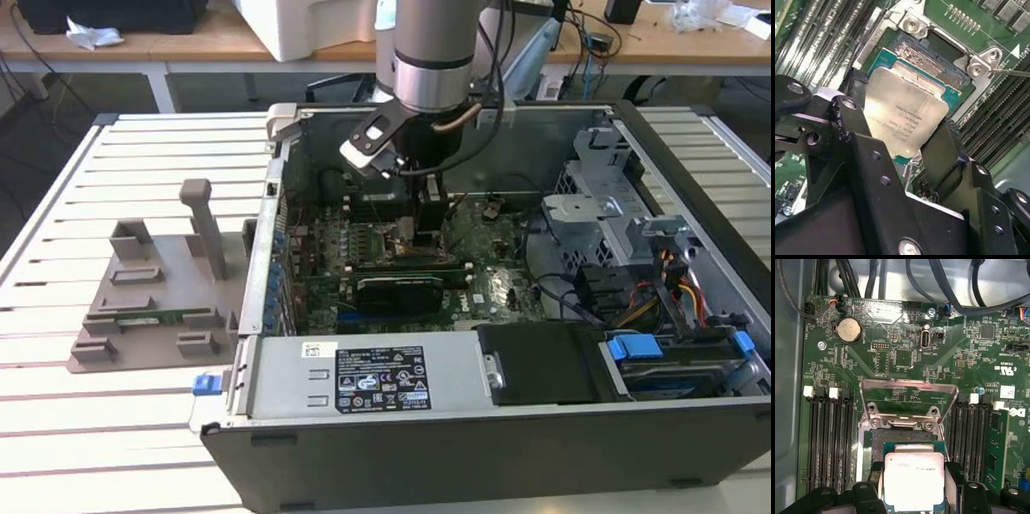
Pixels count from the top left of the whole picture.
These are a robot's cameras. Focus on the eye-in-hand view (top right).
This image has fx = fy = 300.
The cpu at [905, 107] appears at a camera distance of 0.146 m.
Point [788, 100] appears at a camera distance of 0.096 m.
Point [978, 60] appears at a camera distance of 0.173 m.
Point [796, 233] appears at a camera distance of 0.062 m.
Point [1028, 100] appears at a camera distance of 0.192 m.
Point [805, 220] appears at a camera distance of 0.066 m.
